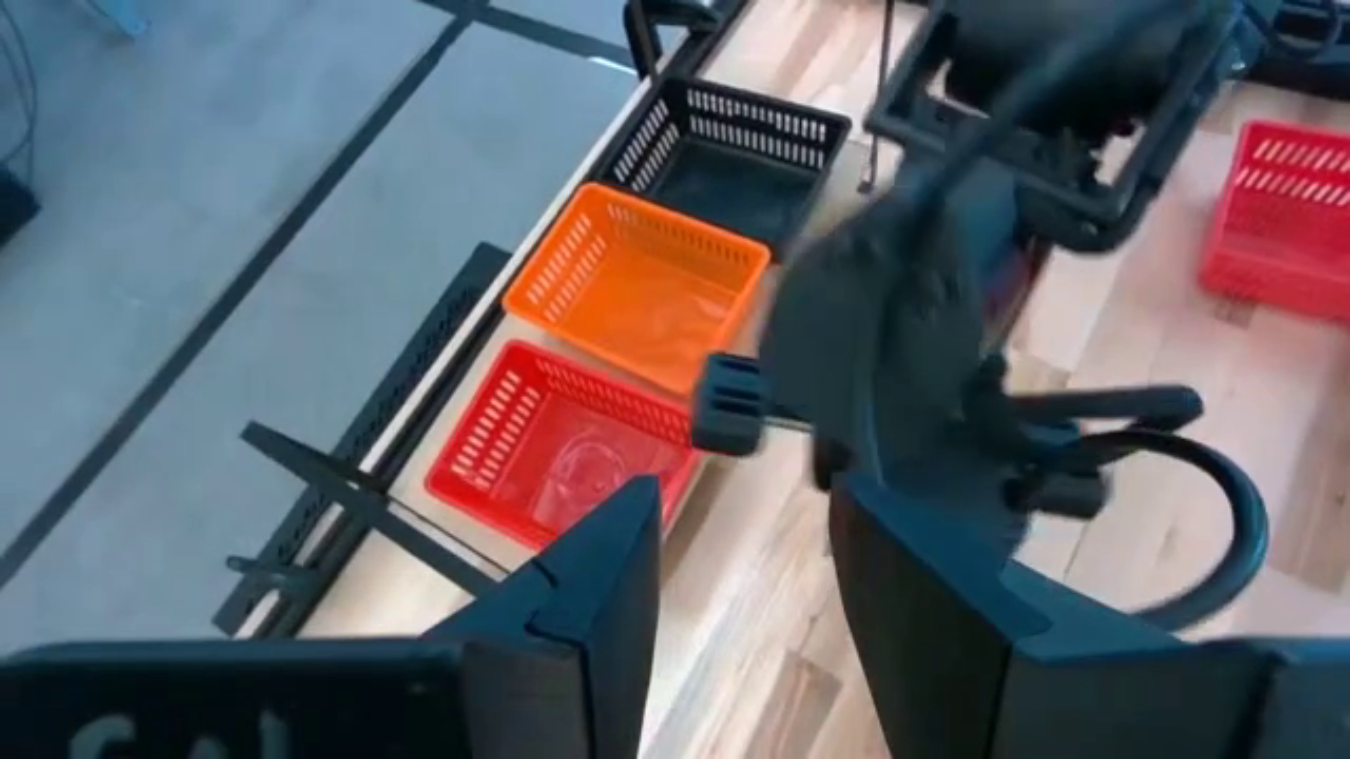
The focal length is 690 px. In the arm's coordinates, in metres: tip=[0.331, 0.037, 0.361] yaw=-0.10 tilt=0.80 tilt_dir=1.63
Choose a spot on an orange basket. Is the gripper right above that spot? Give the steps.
Orange basket: pixel (640, 277)
Going straight down, the gripper lands at: (791, 656)
Error right in the picture ≈ -0.096 m
Error up in the picture ≈ 0.273 m
Picture right, in the arm's axes = (cos(yaw), sin(yaw)) = (cos(-0.10), sin(-0.10)) = (0.995, -0.100)
Picture up, in the arm's axes = (-sin(yaw), cos(yaw)) = (0.100, 0.995)
Move = error right × picture right + error up × picture up = -0.096 × (0.995, -0.100) + 0.273 × (0.100, 0.995) = (-0.068, 0.281) m
Goal = tip + move = (0.331, 0.037) + (-0.068, 0.281) = (0.263, 0.318) m
Length of the move = √((-0.068)² + 0.281²) = 0.289 m
Lined up (within 0.02 m)? 0.289 ≥ 0.02, so no
